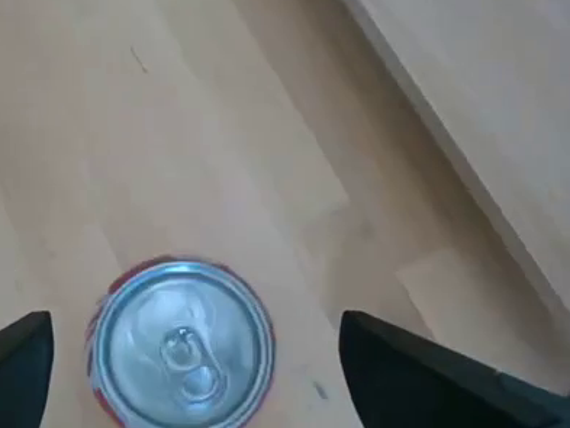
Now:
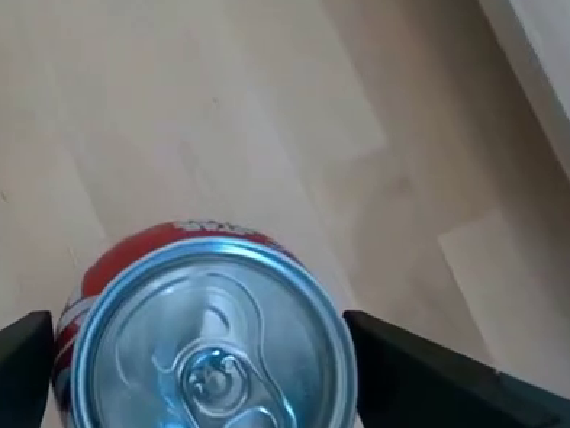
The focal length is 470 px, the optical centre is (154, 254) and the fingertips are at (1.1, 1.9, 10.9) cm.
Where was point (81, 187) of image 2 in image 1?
[105, 241]
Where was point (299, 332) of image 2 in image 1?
[236, 319]
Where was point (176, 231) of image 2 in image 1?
[155, 257]
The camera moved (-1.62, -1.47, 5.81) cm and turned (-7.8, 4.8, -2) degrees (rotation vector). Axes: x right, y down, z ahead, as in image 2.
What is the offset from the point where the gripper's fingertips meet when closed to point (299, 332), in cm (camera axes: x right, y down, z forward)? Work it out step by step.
Match in image 1: (236, 319)
Lens distortion: small
Corrected for the turn = (236, 319) rotated by (7.8, -4.8, 2) degrees = (194, 256)
Parallax in x = 194 - 299 = -105 px
Pixels from centre = 194 - 154 = 40 px
Depth = (focal length · move right - pixels from centre · move ahead) / parallax = (470 · (-1.62) - 40 · 5.81) / (-105) = (-761.4 - 232.4) / (-105) = -993.8 / (-105) = 9.5 cm
Right of the camera = (x - centre x) · depth / focal length = (299 - 154) · 9.5 / 470 = 2.9 cm
Down from the camera = (y - centre y) · depth / focal length = (332 - 254) · 9.5 / 470 = 1.6 cm
Offset = (right, down, depth) - fingertips = (2.9, 1.6, 9.5) - (1.1, 1.9, 10.9) = (1.8, -0.3, -1.4) cm
Between the fingers? yes
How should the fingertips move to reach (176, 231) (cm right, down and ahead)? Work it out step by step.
Match in image 1: (155, 257)
Lens distortion: small
Corrected for the turn = (155, 257) rotated by (7.8, -4.8, 2) degrees = (116, 192)
Parallax in x = 116 - 176 = -60 px
Pixels from centre = 116 - 154 = -38 px
Depth = (focal length · move right - pixels from centre · move ahead) / parallax = (470 · (-1.62) - (-38) · 5.81) / (-60) = (-761.4 - (-220.78)) / (-60) = -540.62 / (-60) = 9.0 cm
Right of the camera = (x - centre x) · depth / focal length = (176 - 154) · 9.0 / 470 = 0.4 cm
Down from the camera = (y - centre y) · depth / focal length = (231 - 254) · 9.0 / 470 = -0.4 cm
Offset = (right, down, depth) - fingertips = (0.4, -0.4, 9.0) - (1.1, 1.9, 10.9) = (-0.7, -2.3, -1.9) cm
Between the fingers? no
